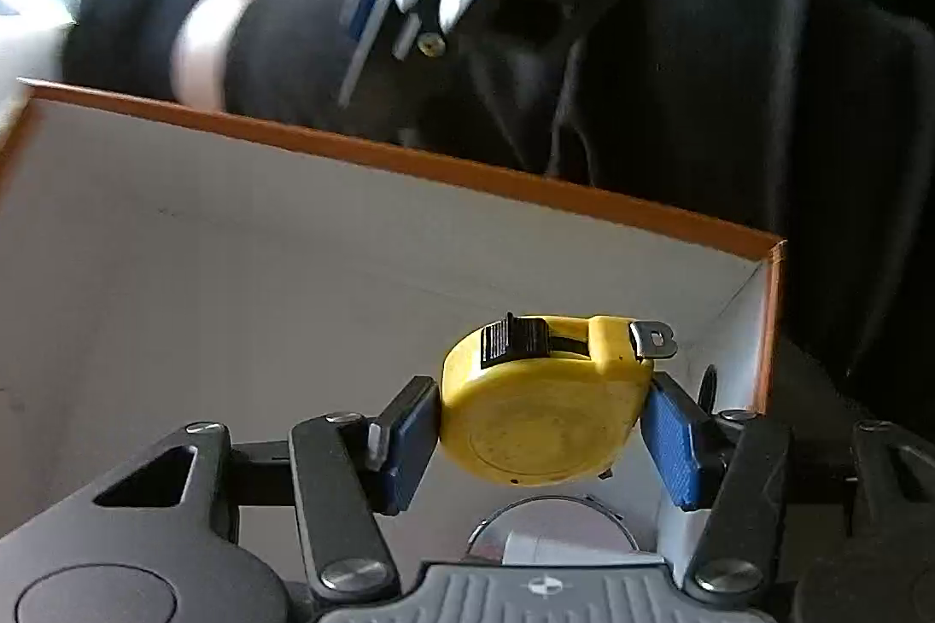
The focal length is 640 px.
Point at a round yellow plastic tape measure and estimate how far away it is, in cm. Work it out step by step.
Position in the image: (545, 401)
Endpoints: (440, 397), (646, 403)
Size in pixels = √((646 - 440)² + (403 - 397)²) = 206 px
Real size ≈ 4.0 cm
Distance from the camera = focal length × real size / size in pixels = 640 × 4.0 / 206 = 12.4 cm
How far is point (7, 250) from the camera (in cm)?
15.2
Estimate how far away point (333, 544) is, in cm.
6.6
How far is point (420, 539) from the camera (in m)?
0.19
